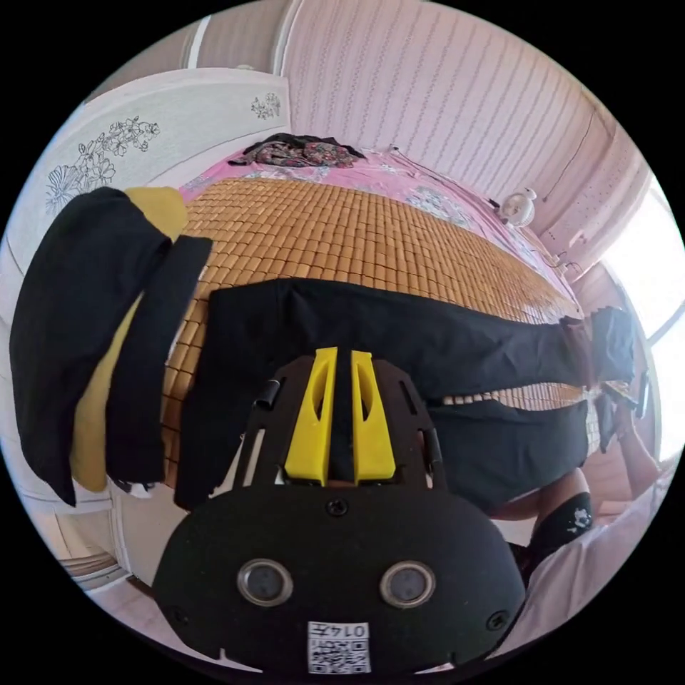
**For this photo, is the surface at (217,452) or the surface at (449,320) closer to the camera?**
the surface at (217,452)

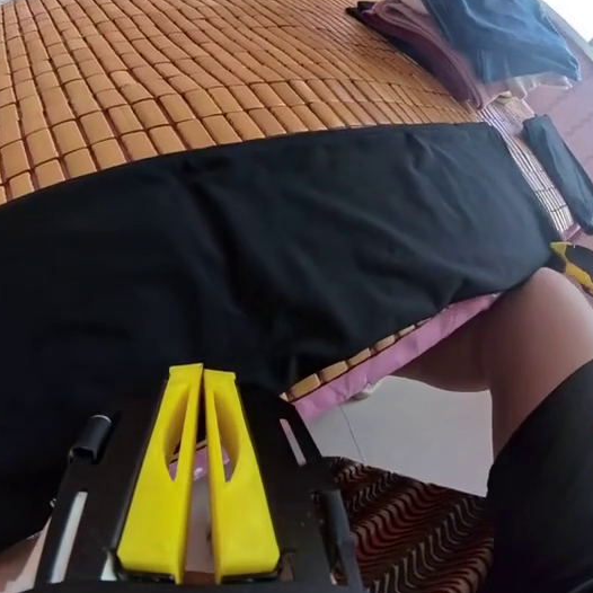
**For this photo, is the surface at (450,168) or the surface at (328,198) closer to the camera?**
the surface at (328,198)

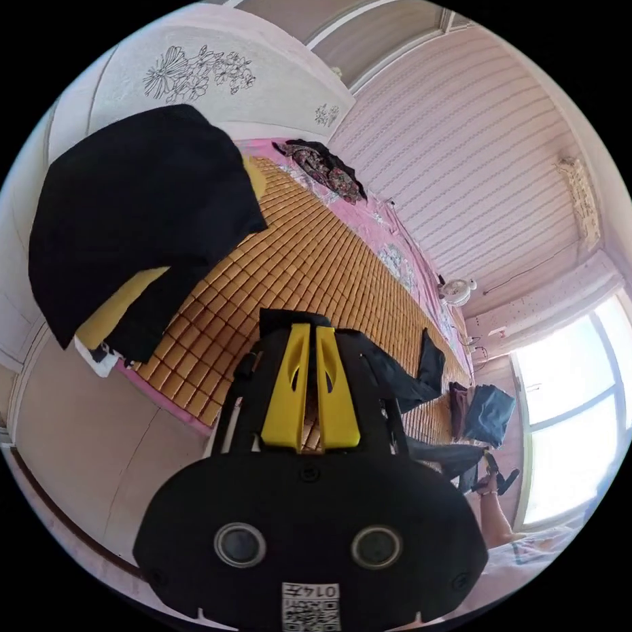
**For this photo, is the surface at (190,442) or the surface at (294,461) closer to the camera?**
the surface at (294,461)

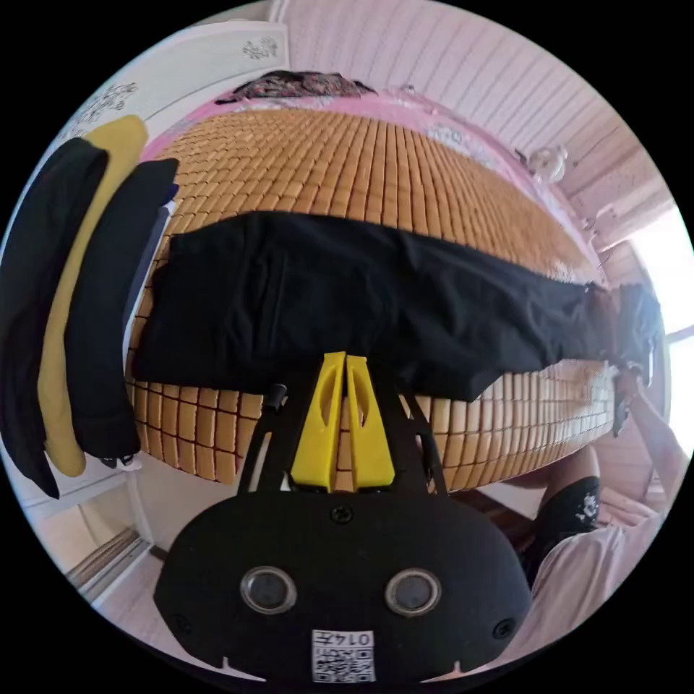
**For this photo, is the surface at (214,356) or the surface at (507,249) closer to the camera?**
the surface at (214,356)

